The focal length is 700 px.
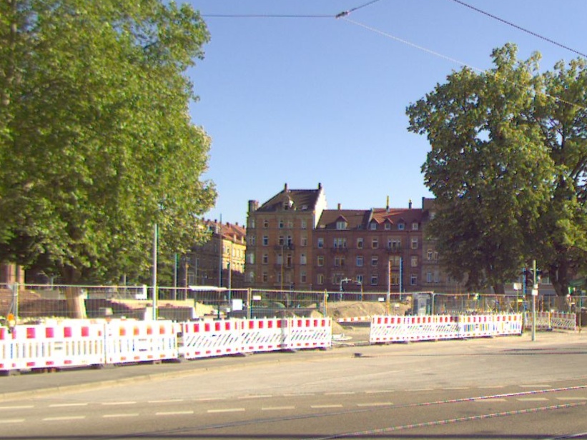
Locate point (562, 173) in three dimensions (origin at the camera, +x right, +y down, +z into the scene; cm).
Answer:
(1936, -345, 4890)

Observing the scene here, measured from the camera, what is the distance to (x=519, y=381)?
12022mm

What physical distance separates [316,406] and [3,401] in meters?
4.86

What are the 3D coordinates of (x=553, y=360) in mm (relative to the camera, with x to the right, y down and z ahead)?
(6444, 3333, 16575)

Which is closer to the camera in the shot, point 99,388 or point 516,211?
point 99,388

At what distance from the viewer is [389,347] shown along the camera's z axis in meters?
23.6

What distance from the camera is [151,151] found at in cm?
3095

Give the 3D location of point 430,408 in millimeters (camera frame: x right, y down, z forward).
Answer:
(1837, 2458, 9296)

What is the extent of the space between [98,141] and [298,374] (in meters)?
20.4

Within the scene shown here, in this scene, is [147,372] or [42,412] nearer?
[42,412]

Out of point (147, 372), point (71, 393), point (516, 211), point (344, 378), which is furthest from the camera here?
point (516, 211)

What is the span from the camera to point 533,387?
36.6ft

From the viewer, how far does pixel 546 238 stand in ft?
176

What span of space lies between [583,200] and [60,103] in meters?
34.5

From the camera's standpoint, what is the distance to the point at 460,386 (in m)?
11.4

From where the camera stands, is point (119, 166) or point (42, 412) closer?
point (42, 412)

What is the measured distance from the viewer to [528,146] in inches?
1844

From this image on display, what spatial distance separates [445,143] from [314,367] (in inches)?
1623

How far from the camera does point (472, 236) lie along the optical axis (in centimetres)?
5183

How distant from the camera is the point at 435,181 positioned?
181ft

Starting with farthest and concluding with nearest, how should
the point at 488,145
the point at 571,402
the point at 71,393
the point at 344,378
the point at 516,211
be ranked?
1. the point at 516,211
2. the point at 488,145
3. the point at 344,378
4. the point at 71,393
5. the point at 571,402

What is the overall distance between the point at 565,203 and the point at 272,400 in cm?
4773

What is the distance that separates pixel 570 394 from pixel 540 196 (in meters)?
43.8
